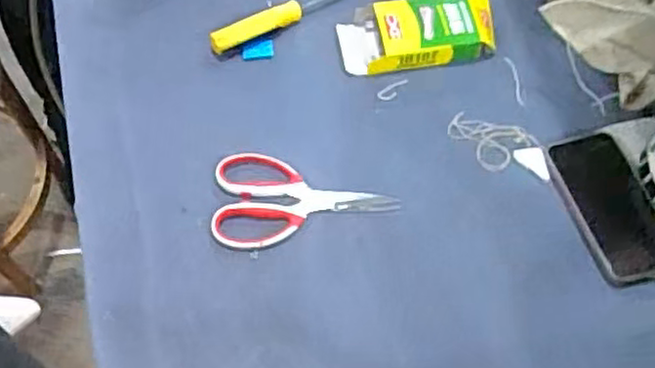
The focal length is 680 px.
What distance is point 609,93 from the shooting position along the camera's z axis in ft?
2.498

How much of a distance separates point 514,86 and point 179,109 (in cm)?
38.6

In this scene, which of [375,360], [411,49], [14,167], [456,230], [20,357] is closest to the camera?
[20,357]

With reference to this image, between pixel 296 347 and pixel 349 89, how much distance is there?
0.993ft

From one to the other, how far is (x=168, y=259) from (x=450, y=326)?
285 mm

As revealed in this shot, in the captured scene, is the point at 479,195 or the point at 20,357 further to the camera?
the point at 479,195

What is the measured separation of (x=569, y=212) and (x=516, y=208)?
0.052m

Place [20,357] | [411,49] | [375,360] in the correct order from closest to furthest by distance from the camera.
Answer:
[20,357], [375,360], [411,49]

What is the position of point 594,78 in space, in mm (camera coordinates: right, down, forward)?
(293, -115, 769)

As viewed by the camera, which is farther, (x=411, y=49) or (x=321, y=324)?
(x=411, y=49)

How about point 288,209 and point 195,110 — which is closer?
point 288,209

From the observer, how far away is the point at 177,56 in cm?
82.7

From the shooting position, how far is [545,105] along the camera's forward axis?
0.774 meters

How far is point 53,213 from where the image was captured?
152.6cm

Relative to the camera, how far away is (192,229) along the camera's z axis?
698 millimetres

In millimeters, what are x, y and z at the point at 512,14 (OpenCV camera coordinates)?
(223, -205, 843)

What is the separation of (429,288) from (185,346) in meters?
0.243

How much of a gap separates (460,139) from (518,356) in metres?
0.238

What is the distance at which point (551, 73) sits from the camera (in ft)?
2.557

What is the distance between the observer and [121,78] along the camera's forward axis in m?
0.843

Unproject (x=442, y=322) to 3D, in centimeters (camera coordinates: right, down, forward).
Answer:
(11.1, 13.4, 66.2)

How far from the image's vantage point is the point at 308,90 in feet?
2.562

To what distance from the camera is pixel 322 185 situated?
71.9cm
